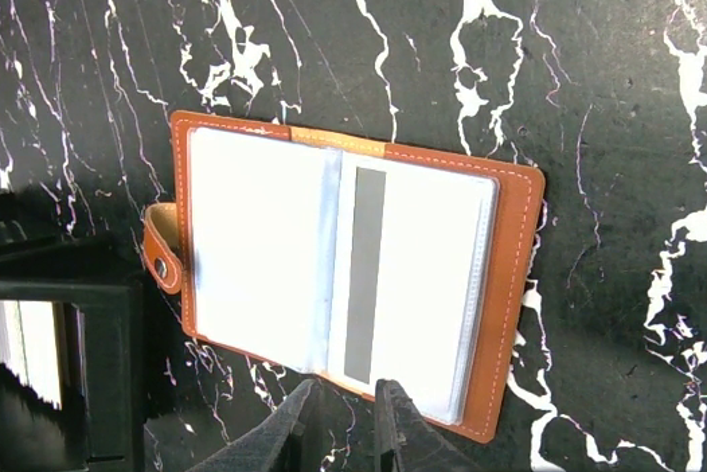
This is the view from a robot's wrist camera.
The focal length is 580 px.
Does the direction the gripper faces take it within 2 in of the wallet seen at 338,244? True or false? true
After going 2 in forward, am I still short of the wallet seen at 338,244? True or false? true
